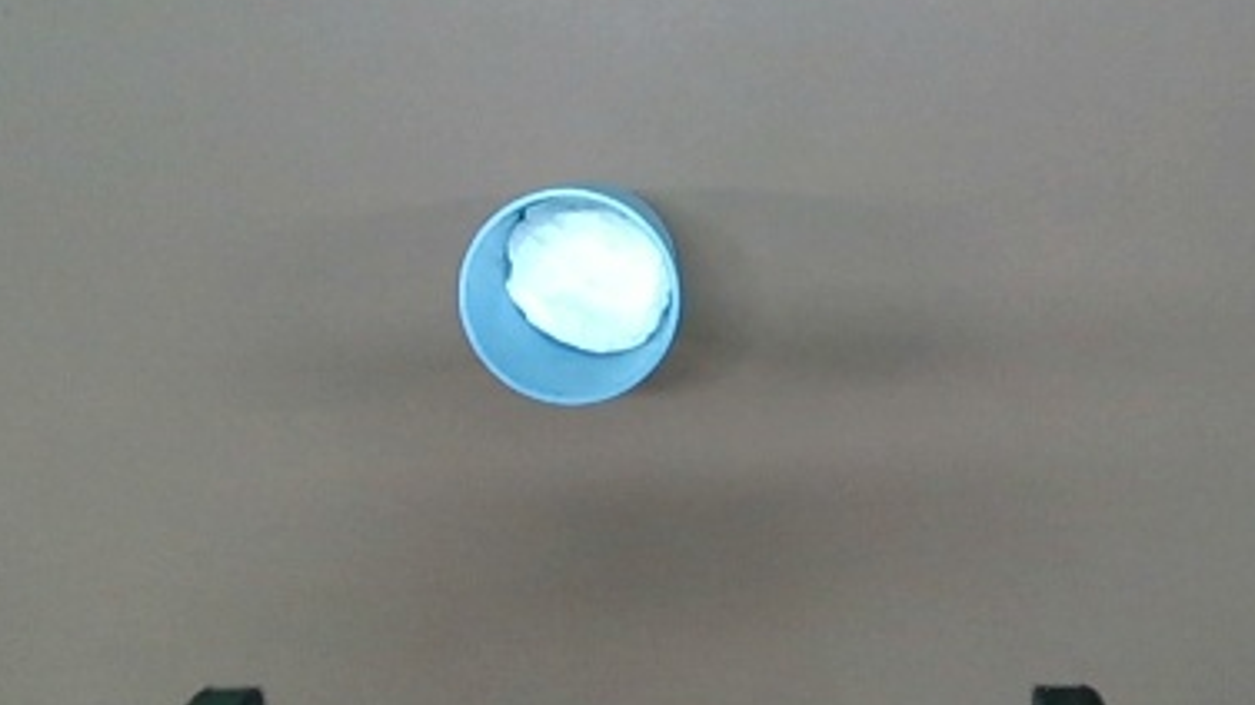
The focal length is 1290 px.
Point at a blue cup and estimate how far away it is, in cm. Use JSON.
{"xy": [567, 377], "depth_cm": 54.2}
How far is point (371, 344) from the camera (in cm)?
57.3
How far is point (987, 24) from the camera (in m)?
0.551
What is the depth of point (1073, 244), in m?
0.565
